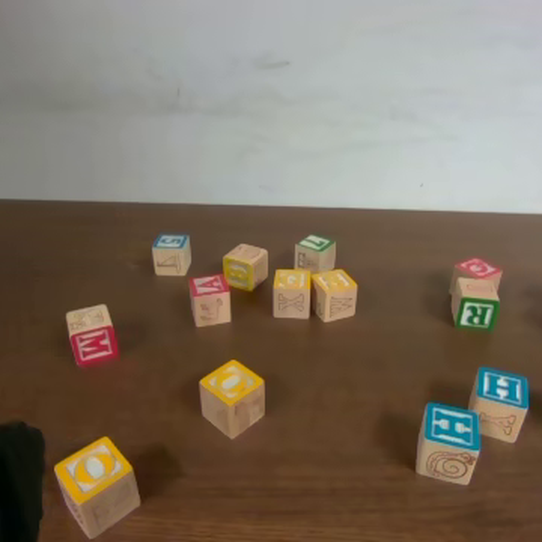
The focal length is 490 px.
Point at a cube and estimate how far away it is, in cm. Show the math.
Location: (449, 438)
Endpoints: (441, 478), (457, 408)
Size in the image = √((457 - 441)² + (478 - 408)²) = 72 px
Actual size ≈ 4.1 cm
Depth = focal length × actual size / size in the image = 490 × 4.1 / 72 = 27.9 cm
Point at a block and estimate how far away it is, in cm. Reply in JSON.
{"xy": [94, 473], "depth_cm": 24.9}
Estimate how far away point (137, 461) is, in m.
0.292
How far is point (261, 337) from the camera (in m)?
0.396
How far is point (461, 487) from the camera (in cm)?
27.9
